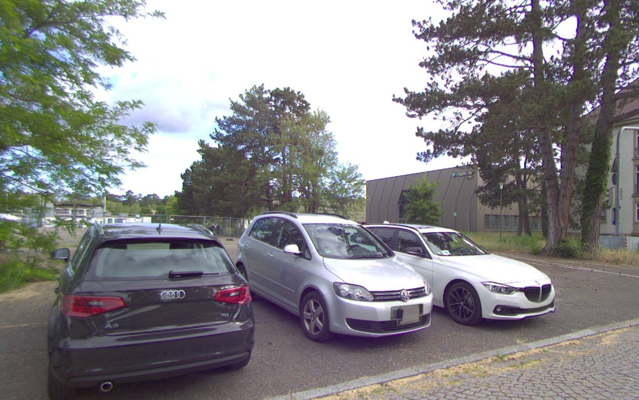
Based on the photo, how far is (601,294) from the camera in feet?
27.1

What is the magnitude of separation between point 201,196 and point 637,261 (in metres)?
44.3

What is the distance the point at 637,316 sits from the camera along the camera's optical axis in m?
6.77

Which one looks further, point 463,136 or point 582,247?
point 582,247

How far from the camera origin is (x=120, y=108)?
850 cm

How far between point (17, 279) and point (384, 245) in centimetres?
714

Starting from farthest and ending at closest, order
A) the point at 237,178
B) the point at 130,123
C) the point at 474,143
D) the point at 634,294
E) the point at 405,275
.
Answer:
the point at 237,178
the point at 474,143
the point at 130,123
the point at 634,294
the point at 405,275

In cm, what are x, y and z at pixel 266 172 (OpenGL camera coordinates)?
(-571, 283, -4356)

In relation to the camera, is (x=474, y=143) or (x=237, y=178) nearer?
(x=474, y=143)

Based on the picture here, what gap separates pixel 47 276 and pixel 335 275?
7.78 meters

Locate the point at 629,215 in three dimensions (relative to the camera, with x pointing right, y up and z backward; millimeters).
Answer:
(31070, -1492, -39194)

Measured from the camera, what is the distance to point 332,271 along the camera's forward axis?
5013 millimetres

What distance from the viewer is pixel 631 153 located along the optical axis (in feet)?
129

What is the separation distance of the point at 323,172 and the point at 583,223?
30017mm

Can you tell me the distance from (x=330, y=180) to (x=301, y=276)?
41282 millimetres

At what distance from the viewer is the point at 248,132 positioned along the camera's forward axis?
158 ft

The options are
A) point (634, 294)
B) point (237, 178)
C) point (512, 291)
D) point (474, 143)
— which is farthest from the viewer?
point (237, 178)

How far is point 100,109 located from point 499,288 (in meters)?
8.12

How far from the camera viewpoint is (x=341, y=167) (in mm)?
43889

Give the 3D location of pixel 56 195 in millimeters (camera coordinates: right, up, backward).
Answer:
(-6780, 99, -10622)

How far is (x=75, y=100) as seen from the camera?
8.49 m

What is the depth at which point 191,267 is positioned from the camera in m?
3.49

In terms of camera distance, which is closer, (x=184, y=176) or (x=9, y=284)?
(x=9, y=284)
